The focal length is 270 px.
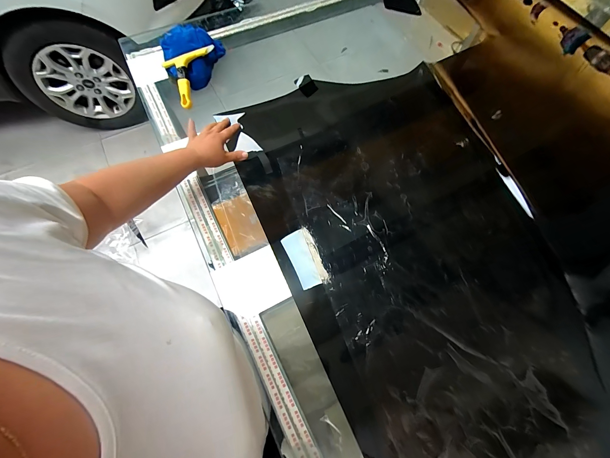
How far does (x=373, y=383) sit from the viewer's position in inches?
16.86

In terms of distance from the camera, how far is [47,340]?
0.171 m

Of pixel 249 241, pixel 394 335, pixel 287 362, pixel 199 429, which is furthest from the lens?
pixel 249 241

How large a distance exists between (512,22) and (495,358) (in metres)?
1.764

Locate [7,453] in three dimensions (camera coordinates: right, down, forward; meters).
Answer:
(-0.148, 0.112, 0.135)

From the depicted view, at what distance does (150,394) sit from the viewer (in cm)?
20.6

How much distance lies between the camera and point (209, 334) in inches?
10.58

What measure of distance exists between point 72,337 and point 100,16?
1699 mm

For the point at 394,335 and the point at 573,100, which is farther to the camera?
the point at 573,100

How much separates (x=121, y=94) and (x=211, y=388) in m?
1.840

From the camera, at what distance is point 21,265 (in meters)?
0.188

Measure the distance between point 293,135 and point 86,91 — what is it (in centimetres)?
129.0

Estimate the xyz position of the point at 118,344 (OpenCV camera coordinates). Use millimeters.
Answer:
(-141, 88, 205)

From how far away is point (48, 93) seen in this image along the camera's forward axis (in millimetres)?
1437

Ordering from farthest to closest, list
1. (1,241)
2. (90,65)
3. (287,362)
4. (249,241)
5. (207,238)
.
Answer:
(90,65), (249,241), (287,362), (207,238), (1,241)

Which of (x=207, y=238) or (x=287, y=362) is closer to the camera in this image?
(x=207, y=238)

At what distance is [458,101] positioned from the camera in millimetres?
832

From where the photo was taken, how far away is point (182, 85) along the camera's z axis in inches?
24.08

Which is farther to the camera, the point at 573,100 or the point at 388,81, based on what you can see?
the point at 573,100

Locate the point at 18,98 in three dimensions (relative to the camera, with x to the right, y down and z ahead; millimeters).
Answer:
(-1521, -691, 1438)

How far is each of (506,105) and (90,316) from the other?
2142 mm

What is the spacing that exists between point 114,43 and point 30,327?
1.676 metres

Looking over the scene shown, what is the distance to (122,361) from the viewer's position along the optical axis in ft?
0.662
